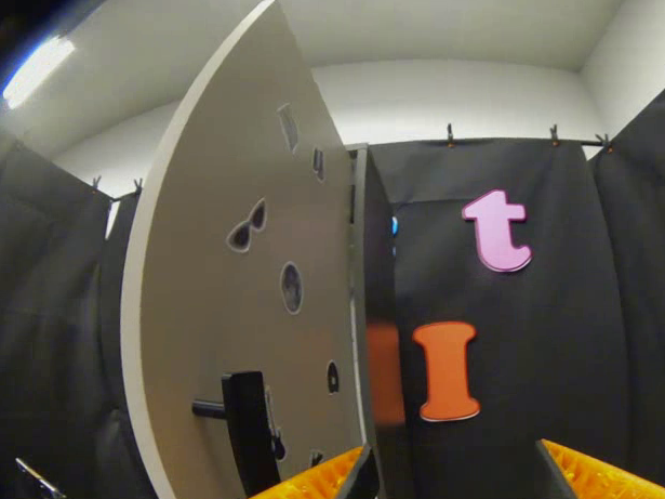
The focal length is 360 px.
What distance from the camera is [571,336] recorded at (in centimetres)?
76.3

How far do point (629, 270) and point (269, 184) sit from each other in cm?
103.5

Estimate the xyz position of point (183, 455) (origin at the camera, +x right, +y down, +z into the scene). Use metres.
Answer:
(-0.087, 0.107, 0.134)

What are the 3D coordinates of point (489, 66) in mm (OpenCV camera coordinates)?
(834, -1337, 1719)

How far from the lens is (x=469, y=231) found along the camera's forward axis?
3.122ft

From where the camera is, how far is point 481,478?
2.304 ft

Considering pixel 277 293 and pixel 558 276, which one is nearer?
pixel 277 293

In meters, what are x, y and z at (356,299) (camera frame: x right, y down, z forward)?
(0.033, 0.079, 0.482)

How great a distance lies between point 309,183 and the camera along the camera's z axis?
379 mm

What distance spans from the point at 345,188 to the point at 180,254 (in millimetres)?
375

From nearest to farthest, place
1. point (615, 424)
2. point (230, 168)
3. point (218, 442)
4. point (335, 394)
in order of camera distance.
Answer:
1. point (218, 442)
2. point (230, 168)
3. point (335, 394)
4. point (615, 424)

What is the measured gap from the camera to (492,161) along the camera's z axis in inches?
40.20

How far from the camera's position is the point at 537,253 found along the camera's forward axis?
87.3 centimetres

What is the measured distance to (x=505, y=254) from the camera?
89.7 cm

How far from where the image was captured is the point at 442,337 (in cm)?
86.8

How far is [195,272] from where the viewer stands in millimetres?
187

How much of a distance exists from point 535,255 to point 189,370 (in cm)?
97.2

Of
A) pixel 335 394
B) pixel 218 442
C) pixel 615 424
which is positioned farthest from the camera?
pixel 615 424

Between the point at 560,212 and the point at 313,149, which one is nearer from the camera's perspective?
the point at 313,149

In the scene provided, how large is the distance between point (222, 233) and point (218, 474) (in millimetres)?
163

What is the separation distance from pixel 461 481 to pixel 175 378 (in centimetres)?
96.3

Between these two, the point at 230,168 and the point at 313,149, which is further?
the point at 313,149

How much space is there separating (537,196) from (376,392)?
0.863 m
